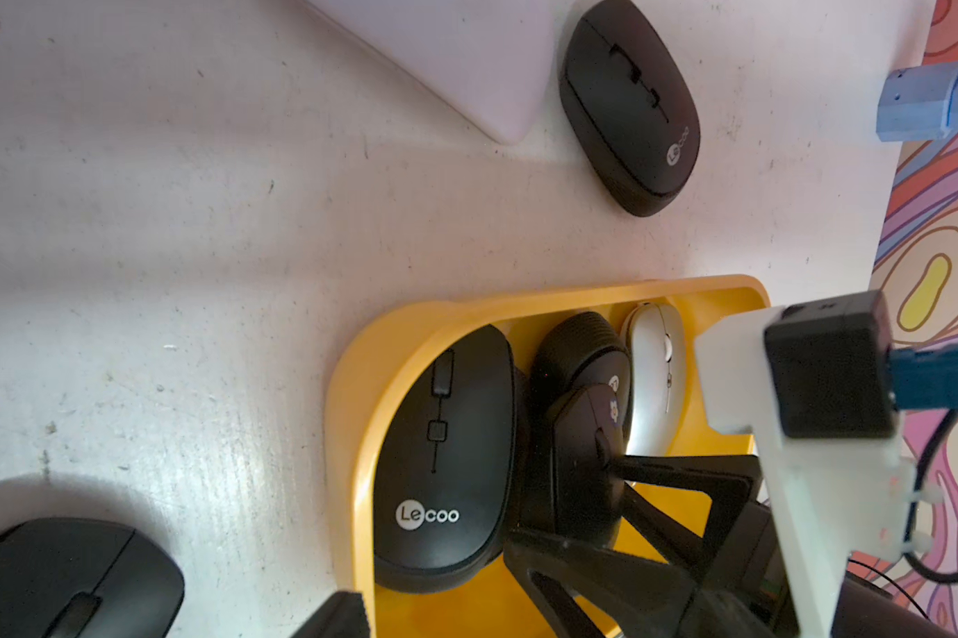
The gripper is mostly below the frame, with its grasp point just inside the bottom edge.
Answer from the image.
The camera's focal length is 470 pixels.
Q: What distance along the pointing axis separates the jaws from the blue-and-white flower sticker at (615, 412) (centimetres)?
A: 13.2 cm.
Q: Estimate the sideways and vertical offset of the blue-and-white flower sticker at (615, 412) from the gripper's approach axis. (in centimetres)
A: 4.4 cm to the right, 4.0 cm down.
